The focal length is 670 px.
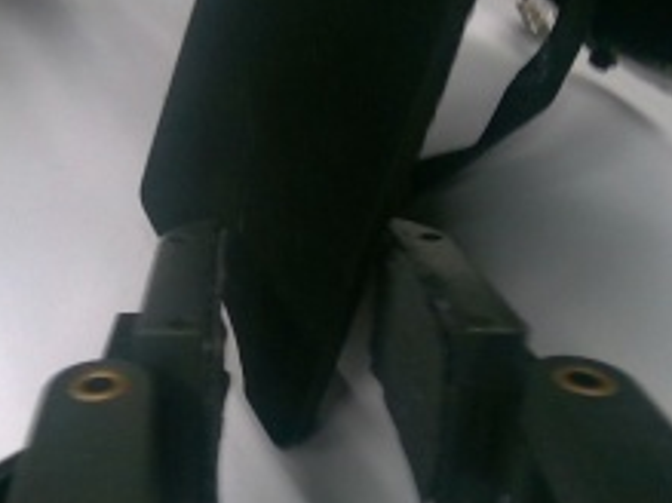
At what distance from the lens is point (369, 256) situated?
0.308 feet

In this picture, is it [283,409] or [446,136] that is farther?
[446,136]

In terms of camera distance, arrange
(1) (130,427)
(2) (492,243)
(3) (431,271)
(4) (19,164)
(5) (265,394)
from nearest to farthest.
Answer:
1. (1) (130,427)
2. (3) (431,271)
3. (5) (265,394)
4. (2) (492,243)
5. (4) (19,164)

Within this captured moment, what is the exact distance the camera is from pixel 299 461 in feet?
0.396

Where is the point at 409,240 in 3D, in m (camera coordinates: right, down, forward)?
(0.010, -0.002, 0.094)

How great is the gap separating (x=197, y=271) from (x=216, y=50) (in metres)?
0.067

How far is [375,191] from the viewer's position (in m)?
0.091

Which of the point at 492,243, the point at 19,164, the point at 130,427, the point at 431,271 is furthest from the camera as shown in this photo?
the point at 19,164

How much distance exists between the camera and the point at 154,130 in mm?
161

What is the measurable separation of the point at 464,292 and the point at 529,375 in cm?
1.2

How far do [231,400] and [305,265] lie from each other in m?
0.029

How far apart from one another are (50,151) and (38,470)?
135mm

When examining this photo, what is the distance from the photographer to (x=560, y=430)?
66 millimetres

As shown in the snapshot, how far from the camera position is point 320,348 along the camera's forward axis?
9.7 centimetres

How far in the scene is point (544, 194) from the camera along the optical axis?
149 millimetres

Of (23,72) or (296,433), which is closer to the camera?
(296,433)

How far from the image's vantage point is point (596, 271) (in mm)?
137

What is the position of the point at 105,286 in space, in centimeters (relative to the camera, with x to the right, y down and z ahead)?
(-5.2, 0.8, 14.4)

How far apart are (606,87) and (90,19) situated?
150 millimetres

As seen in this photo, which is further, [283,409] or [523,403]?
[283,409]

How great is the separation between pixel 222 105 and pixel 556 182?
0.240ft

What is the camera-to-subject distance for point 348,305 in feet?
0.310

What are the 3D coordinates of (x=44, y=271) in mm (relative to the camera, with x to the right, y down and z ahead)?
(-68, 5, 149)
